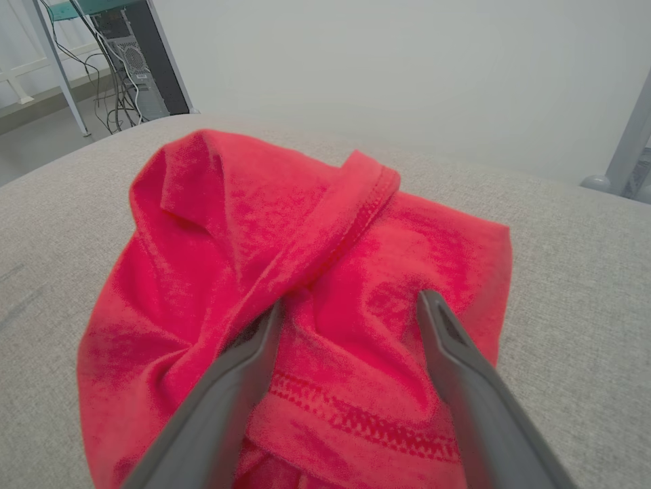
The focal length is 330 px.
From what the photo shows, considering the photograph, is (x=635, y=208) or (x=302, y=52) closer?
(x=635, y=208)

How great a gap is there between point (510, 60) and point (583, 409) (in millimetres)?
509

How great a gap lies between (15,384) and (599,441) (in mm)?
289

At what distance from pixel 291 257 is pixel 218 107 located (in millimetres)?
941

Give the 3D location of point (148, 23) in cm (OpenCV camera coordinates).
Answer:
(-69.5, -86.8, 140.1)

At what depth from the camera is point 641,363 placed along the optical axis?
135mm

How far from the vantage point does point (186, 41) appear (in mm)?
858

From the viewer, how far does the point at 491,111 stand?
531 millimetres

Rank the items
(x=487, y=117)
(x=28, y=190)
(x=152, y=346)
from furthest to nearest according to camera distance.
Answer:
1. (x=487, y=117)
2. (x=28, y=190)
3. (x=152, y=346)

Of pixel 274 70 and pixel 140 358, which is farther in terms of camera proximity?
pixel 274 70

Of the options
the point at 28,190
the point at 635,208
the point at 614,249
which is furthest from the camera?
the point at 28,190

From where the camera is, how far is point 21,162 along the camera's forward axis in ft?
6.126

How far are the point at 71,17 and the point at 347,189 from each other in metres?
1.583

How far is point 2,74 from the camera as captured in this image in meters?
1.775

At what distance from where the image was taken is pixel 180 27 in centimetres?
83.8

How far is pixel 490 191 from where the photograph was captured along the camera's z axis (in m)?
0.266

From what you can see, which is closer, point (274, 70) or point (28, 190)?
point (28, 190)

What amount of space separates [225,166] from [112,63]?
66.68 inches

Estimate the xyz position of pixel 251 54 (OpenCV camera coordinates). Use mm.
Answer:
(-159, -408, 761)

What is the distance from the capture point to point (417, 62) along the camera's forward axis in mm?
560

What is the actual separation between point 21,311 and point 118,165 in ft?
0.714

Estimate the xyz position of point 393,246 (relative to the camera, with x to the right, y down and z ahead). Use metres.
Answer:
(0.023, 0.001, 0.111)

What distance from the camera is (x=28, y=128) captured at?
1873 millimetres
